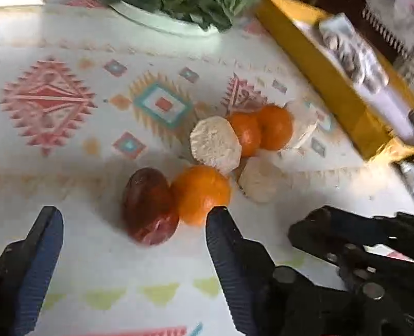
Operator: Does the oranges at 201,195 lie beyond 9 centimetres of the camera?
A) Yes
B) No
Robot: A
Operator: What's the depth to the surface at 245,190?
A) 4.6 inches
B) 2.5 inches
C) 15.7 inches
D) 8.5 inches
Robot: D
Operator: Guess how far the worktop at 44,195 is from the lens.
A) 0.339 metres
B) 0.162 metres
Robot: B
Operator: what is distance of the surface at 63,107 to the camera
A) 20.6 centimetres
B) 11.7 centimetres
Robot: A
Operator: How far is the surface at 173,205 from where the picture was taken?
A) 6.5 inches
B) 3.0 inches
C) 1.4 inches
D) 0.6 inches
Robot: A
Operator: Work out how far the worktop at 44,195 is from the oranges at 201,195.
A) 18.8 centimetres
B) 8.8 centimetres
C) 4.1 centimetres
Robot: B
